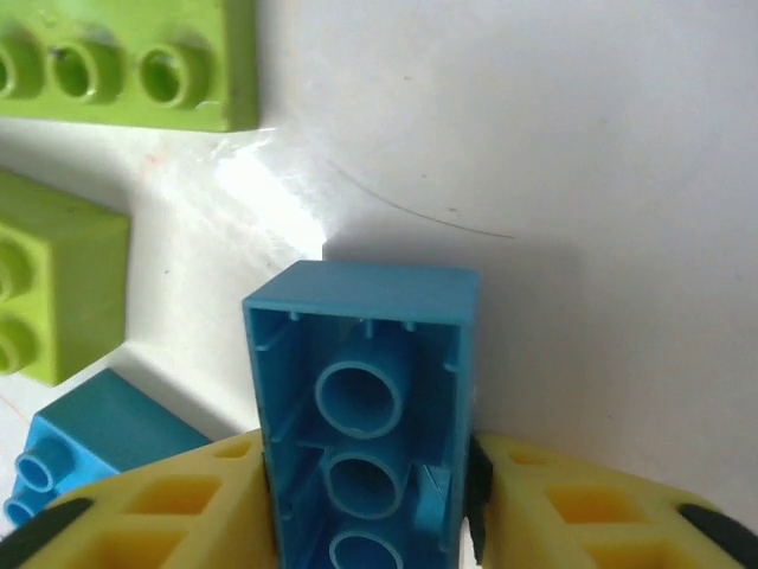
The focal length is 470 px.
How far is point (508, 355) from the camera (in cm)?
8.2
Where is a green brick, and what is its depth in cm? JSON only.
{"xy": [64, 245], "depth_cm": 8.2}
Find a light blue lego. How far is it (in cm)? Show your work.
Position in the image: (361, 346)
Edge pixels: (260, 413), (469, 423)
Apparent size = √((469 − 260)² + (423 − 413)²) = 209 px
Real size ≈ 3.2 cm
Distance = focal length × real size / apparent size = 470 × 3.2 / 209 = 7.2 cm
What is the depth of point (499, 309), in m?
0.08
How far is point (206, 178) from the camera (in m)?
0.09
